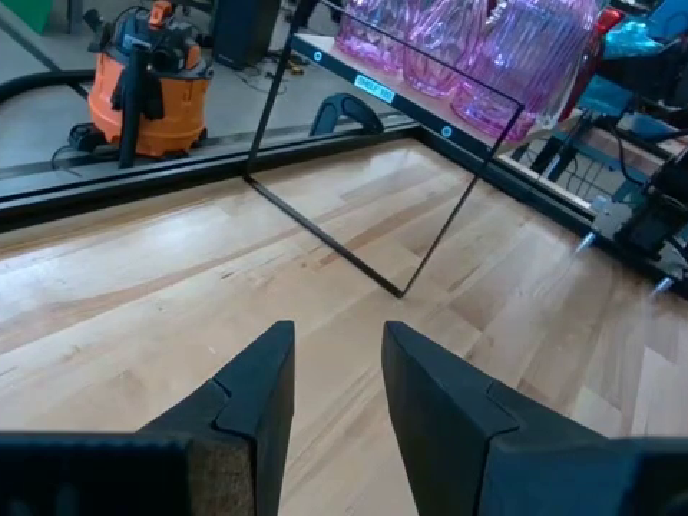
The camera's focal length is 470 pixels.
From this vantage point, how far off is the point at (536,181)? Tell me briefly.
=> Looks like 78.3 centimetres.
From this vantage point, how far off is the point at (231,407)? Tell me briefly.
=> Looks like 6.3 centimetres.
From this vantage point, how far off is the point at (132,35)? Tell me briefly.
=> Looks like 163.6 centimetres.
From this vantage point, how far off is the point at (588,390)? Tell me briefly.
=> Looks like 41.0 centimetres.
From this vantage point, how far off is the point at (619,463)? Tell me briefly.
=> Looks like 4.1 centimetres.
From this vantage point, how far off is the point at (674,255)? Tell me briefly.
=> Looks like 68.6 centimetres.
